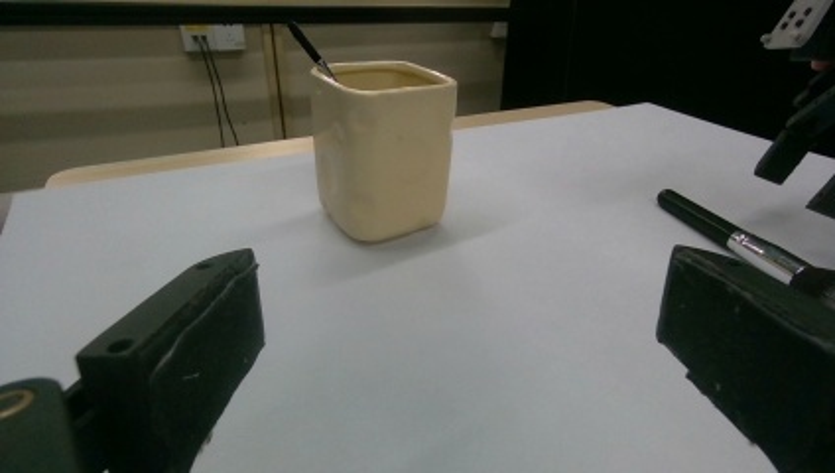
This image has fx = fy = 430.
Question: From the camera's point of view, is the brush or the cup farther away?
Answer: brush

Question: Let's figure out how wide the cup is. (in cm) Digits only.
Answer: 9

